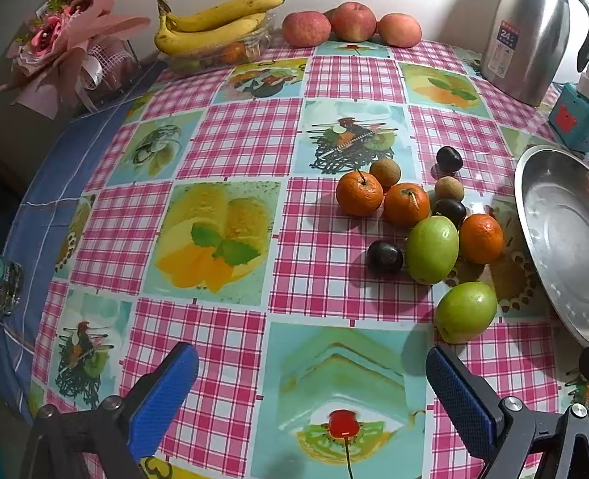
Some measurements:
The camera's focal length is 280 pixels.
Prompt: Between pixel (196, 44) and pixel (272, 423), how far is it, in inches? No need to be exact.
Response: Close to 19 in.

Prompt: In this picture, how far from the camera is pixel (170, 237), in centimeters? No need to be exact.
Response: It's 24 cm away.

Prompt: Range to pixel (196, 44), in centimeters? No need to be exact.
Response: It's about 33 cm away.

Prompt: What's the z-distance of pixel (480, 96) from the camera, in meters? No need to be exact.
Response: Somewhere near 0.28 m.

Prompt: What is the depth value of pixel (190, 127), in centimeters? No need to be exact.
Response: About 31 cm.

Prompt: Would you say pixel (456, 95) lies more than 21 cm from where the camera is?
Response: yes

